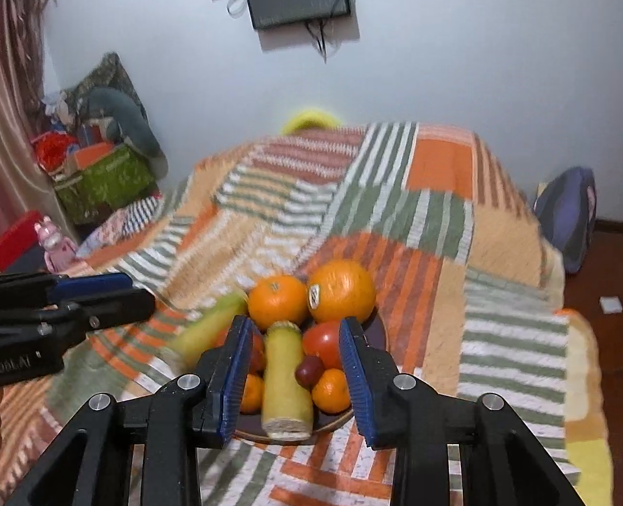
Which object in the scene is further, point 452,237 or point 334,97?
point 334,97

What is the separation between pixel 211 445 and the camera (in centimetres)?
6.0

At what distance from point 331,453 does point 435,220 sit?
31.0cm

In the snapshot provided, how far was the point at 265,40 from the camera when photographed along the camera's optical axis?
1021mm

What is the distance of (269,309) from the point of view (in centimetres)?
28.5

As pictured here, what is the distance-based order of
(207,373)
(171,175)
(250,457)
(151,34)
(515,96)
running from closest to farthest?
1. (207,373)
2. (250,457)
3. (515,96)
4. (151,34)
5. (171,175)

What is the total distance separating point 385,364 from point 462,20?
1289 millimetres

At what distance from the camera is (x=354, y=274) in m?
0.27

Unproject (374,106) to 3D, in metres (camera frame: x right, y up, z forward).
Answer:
(0.267, 0.603, 1.129)

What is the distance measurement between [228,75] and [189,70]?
213 mm

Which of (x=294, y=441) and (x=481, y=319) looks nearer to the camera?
(x=294, y=441)

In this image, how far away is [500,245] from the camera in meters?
0.36

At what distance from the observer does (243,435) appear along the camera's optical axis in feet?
0.66

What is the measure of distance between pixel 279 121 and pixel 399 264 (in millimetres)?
1106

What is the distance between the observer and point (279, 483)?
17.7 cm

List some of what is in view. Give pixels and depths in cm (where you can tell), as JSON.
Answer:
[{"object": "patchwork bedspread", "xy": [448, 222], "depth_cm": 37.6}, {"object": "dark round plate", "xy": [378, 326], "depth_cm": 27.5}, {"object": "dark bag", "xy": [568, 217]}]

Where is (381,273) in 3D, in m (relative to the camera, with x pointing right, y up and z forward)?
(0.085, -0.025, 0.361)

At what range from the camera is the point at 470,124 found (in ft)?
3.48
